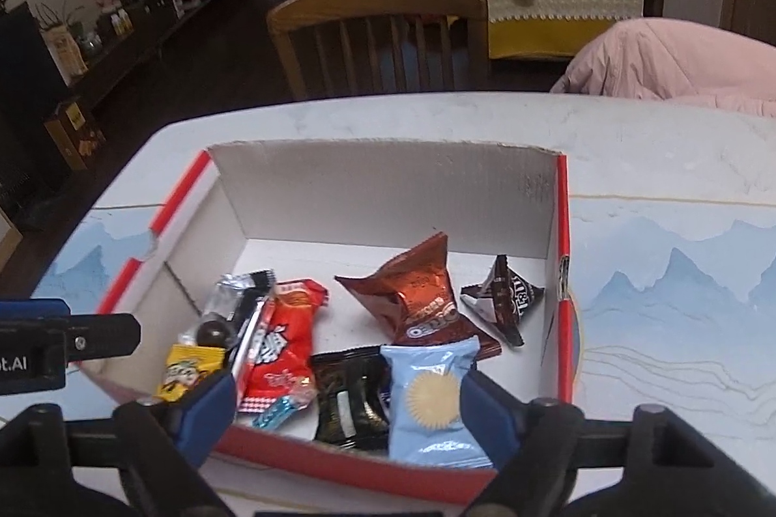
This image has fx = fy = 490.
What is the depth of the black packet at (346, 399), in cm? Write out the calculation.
Physical size ≈ 4.9 cm
Edge pixels: (316, 401), (390, 398)
Size in the image = √((390 - 316)² + (401 - 398)²) = 74 px
Distance = focal length · physical size / size in the image = 490 · 4.9 / 74 = 32.4 cm
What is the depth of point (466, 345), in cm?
29.4
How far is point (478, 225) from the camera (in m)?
0.37
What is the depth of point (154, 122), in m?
2.33
